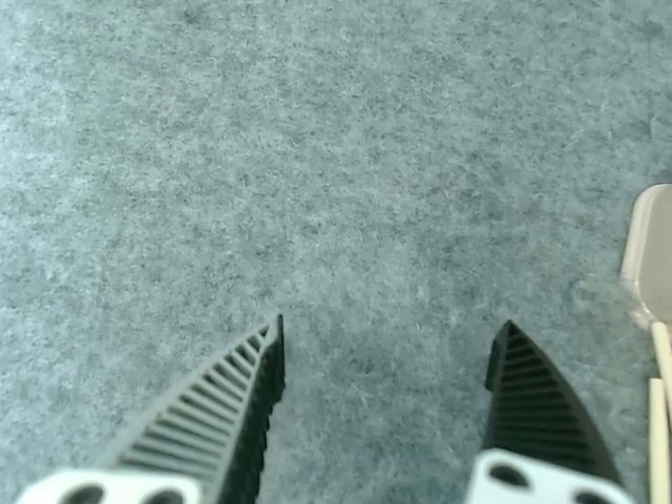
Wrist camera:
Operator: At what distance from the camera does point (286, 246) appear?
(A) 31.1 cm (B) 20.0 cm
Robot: (B)
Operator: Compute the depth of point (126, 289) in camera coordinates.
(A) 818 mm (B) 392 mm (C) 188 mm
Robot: (C)
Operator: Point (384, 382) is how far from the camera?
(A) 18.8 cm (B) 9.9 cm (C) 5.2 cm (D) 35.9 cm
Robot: (A)
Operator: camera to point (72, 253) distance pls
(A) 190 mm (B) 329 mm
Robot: (A)
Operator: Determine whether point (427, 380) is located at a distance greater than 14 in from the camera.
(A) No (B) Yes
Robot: (A)
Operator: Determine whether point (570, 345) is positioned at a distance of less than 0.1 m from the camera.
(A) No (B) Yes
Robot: (A)
